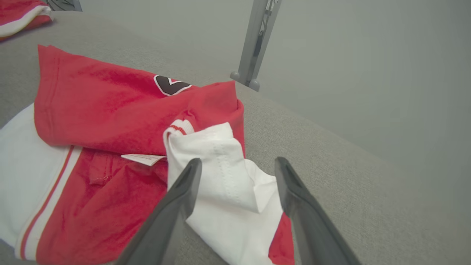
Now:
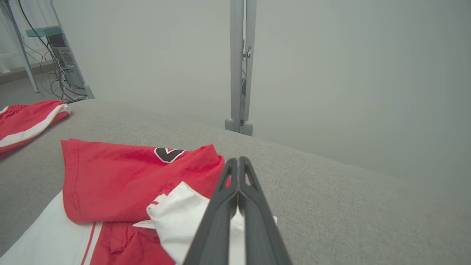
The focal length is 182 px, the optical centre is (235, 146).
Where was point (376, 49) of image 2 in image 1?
[419, 28]
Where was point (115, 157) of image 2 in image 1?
[104, 77]
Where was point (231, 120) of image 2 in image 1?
[237, 74]
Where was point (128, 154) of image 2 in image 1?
[121, 76]
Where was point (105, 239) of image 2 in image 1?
[83, 167]
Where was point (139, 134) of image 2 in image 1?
[134, 60]
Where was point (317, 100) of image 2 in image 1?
[336, 72]
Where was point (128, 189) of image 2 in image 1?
[117, 115]
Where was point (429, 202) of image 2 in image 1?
[427, 197]
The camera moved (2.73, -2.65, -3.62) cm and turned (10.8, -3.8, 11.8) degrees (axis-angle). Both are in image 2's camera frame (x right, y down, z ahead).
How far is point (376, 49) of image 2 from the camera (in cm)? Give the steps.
In image 1: (419, 28)
Lens distortion: too large to triangulate
Depth ≈ 42.2 cm
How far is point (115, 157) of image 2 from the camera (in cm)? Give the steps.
In image 1: (104, 77)
Lens distortion: small
With the camera's turn undone = (104, 77) rotated by (-10.8, 3.8, -11.8) degrees = (119, 140)
Shift in y = 140 - 157 = -17 px
Pixels from centre = 140 - 146 = -6 px
Depth = (focal length * move down - pixels from centre * move ahead) / shift = (182 * (-2.65) - (-6) * (-3.62)) / (-17) = (-482.3 - 21.72) / (-17) = -504.02 / (-17) = 29.6 cm
